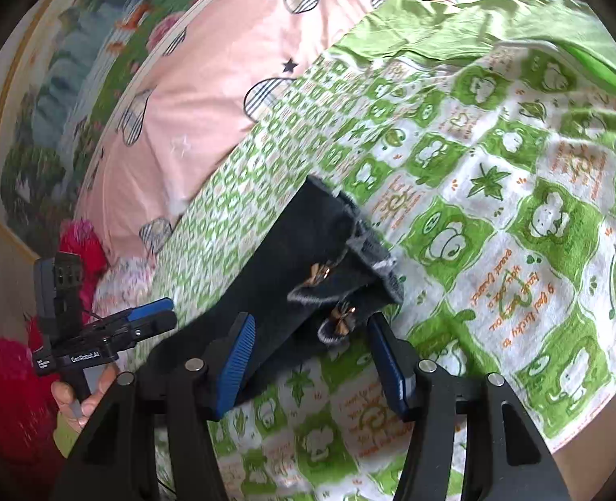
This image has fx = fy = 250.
| depth at the pants located at (296,262) | 167 millimeters |
| real distance the pants located at (296,262) to the point at (256,147) | 448 millimeters |
| direct distance the point at (139,146)–the point at (328,276) | 719 millimeters |
| distance from the point at (386,61) to the point at (175,199) | 623 millimeters |
| range to the point at (328,276) | 120 millimeters |
